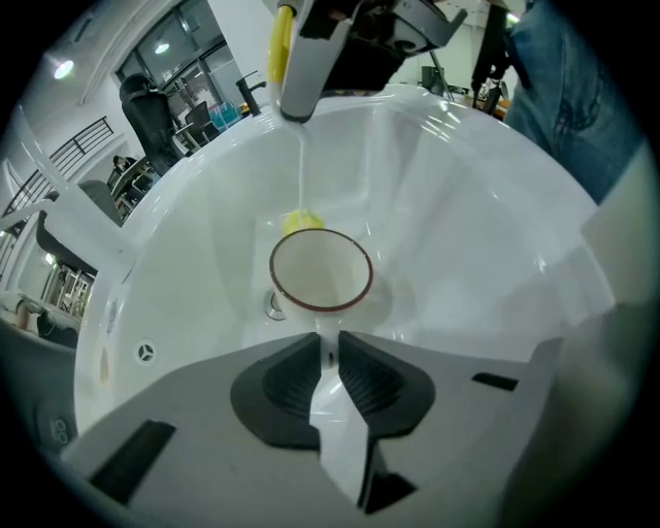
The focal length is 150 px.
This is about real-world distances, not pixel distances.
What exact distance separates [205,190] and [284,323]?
24.1 cm

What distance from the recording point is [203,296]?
0.559 ft

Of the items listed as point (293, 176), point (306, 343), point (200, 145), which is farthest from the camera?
point (200, 145)

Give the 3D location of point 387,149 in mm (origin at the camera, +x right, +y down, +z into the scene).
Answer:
(75, -139, 166)

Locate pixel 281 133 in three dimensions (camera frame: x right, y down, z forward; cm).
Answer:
(-6.8, -18.3, 18.6)

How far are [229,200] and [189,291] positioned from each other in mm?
168

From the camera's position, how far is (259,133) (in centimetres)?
18.5

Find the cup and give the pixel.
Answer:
(320,271)

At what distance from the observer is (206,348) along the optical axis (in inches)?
5.92

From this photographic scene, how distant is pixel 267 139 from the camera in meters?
0.191

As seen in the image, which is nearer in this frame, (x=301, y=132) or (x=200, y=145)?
(x=301, y=132)

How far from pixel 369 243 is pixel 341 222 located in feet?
0.193

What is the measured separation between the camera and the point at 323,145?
199mm

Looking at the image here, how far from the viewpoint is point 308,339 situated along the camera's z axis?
0.318 ft

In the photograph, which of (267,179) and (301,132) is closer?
(301,132)

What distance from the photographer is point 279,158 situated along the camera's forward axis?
0.211m

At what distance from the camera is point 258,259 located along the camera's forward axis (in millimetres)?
256

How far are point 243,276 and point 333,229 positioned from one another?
165 mm
